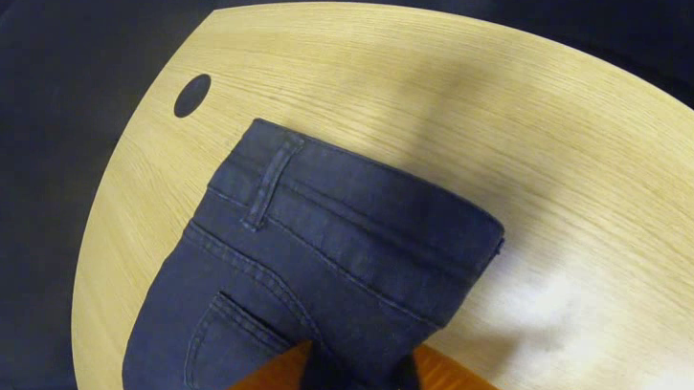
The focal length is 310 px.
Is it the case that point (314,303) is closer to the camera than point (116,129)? Yes.
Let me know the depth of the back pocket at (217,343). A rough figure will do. Around 6 inches.
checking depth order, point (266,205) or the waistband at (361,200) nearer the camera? The waistband at (361,200).
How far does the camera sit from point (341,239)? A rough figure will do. Around 5 inches.
